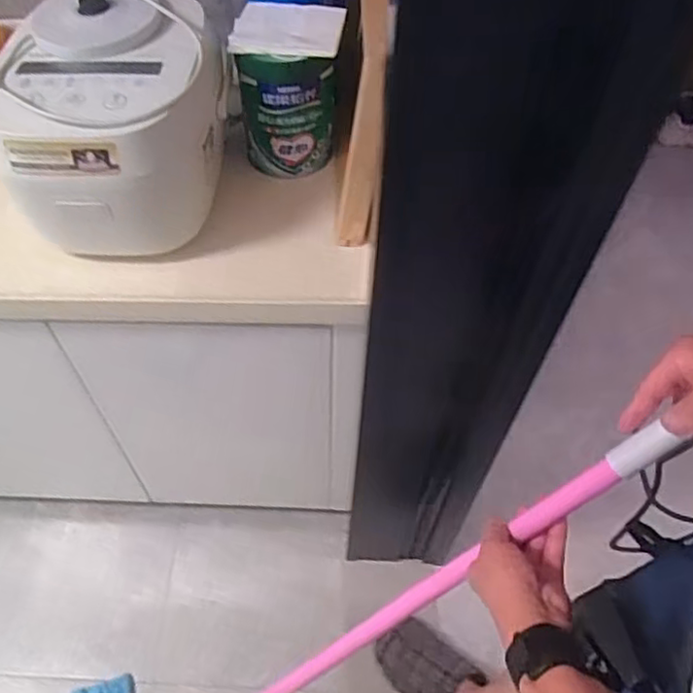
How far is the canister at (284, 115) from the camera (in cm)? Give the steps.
Endpoints: (284, 56), (284, 177)
Actual size ≈ 16.0 cm
Size in pixels = 177 - 56 = 121 px
Focal length ≈ 630 px
Distance from the camera = focal length * actual size / size in pixels = 630 * 16.0 / 121 = 83.3 cm
